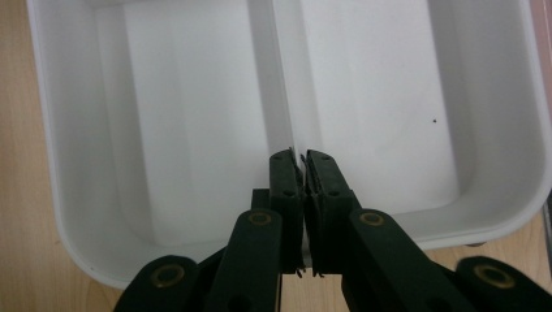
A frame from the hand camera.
Question: Depth of point (x=340, y=189) minus depth of point (x=169, y=263)?
Answer: 2.4cm

Question: Is the gap between the camera and point (x=384, y=248) smaller than 10cm? Write 1 for yes and 0 for no.
Answer: 1

Question: Along the optical axis, what's the offset from point (x=33, y=170) to point (x=496, y=247)?
Answer: 6.1cm

